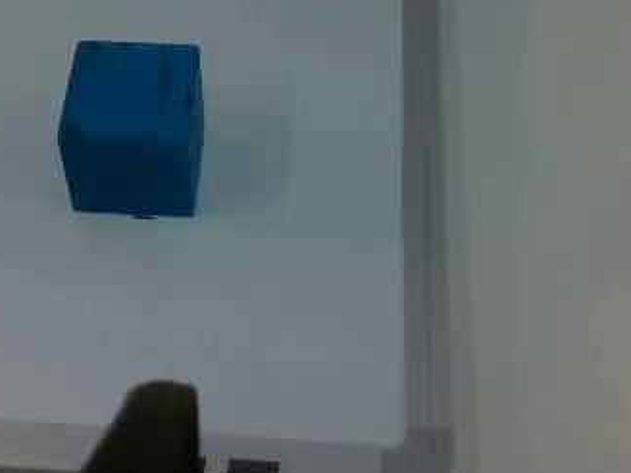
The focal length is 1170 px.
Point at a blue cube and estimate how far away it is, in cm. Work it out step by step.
Location: (131, 110)
Endpoints: (127, 214), (134, 43)
Span in pixels = sqrt((134 - 127)^2 + (214 - 43)^2) = 171 px
Real span: about 6.9 cm
Distance from the camera = focal length * real span / span in pixels = 1170 * 6.9 / 171 = 47.2 cm
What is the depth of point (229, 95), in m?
0.518
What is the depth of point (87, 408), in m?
0.422
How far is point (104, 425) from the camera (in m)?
0.418
